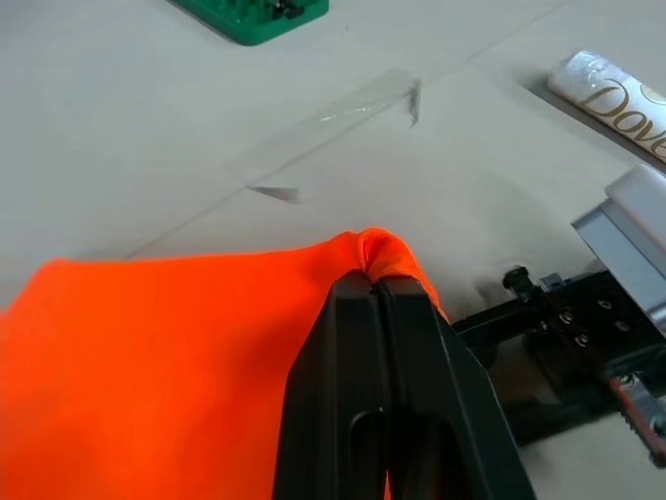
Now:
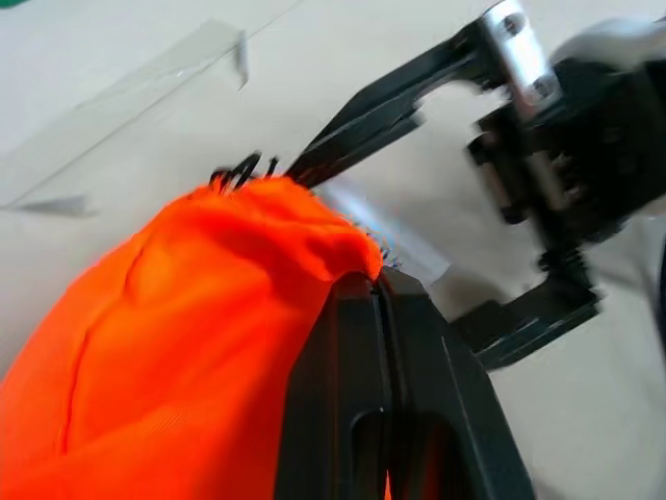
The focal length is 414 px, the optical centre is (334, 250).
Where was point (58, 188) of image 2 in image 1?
[280, 179]
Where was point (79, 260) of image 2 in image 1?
[290, 232]
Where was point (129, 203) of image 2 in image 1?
[324, 199]
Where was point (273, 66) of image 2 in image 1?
[439, 112]
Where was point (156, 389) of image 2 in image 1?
hidden
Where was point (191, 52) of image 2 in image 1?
[378, 92]
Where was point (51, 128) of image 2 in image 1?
[278, 137]
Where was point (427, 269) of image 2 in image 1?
hidden
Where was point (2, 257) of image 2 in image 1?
[244, 219]
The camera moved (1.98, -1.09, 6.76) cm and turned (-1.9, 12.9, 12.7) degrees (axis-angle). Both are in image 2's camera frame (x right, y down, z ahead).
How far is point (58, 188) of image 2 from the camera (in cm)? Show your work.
In image 1: (280, 179)
Lens distortion: small
Corrected for the turn = (280, 179) rotated by (1.9, -12.9, -12.7) degrees = (163, 185)
Parallax in x = 163 - 58 = 105 px
Pixels from centre = 163 - 334 = -171 px
Depth = (focal length * move right - pixels from centre * move ahead) / parallax = (414 * 1.98 - (-171) * 6.76) / 105 = (819.72 - (-1155.96)) / 105 = 1975.68 / 105 = 18.8 cm
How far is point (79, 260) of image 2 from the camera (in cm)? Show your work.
In image 1: (290, 232)
Lens distortion: small
Corrected for the turn = (290, 232) rotated by (1.9, -12.9, -12.7) degrees = (188, 238)
Parallax in x = 188 - 79 = 109 px
Pixels from centre = 188 - 334 = -146 px
Depth = (focal length * move right - pixels from centre * move ahead) / parallax = (414 * 1.98 - (-146) * 6.76) / 109 = (819.72 - (-986.96)) / 109 = 1806.68 / 109 = 16.6 cm
